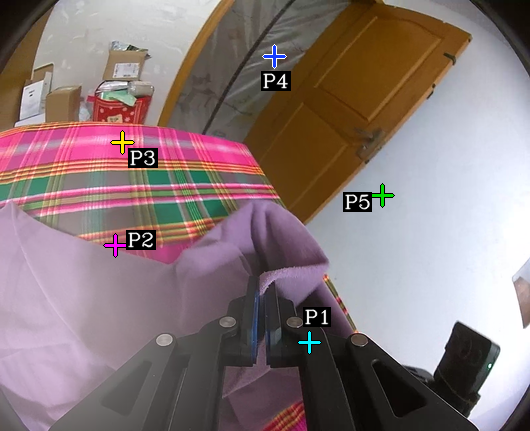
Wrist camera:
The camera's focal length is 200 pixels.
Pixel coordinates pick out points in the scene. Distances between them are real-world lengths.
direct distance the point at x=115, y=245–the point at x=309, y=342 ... 22.3 cm
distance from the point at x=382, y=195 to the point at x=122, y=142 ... 120.9 cm
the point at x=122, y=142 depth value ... 28.0 cm
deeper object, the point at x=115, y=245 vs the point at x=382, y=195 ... the point at x=382, y=195
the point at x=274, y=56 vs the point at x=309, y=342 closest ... the point at x=309, y=342
